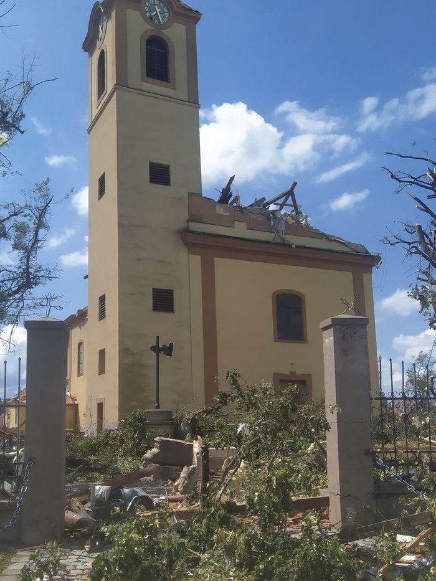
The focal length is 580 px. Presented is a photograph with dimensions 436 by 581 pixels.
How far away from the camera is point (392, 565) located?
18.1 ft

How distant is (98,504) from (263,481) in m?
3.07

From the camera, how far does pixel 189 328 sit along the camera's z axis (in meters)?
22.2

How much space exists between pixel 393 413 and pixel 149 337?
1474 cm

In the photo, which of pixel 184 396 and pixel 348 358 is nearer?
pixel 348 358

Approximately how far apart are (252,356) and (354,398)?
15748 millimetres

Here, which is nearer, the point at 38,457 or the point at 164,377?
the point at 38,457

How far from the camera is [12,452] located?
874 centimetres

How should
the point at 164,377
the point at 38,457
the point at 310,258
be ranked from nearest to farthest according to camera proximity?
the point at 38,457 < the point at 164,377 < the point at 310,258

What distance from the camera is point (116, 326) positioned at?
21.3m

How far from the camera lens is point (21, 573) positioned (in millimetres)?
5628

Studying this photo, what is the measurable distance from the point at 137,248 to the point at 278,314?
6605 mm

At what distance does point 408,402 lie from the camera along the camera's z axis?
8912 mm

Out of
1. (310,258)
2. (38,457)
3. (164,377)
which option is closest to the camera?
(38,457)

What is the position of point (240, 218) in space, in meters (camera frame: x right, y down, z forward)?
(0.92, -3.00, 24.66)

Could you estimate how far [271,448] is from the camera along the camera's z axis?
702 cm

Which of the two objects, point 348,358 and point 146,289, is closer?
point 348,358

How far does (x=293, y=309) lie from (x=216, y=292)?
149 inches

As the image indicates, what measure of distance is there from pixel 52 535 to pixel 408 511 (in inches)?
177

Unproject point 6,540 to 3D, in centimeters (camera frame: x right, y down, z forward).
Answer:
(-258, 305, 673)

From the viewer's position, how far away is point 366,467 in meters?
7.34

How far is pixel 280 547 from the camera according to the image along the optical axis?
18.2ft

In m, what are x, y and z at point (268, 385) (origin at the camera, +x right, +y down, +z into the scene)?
(0.74, 1.41, 8.46)
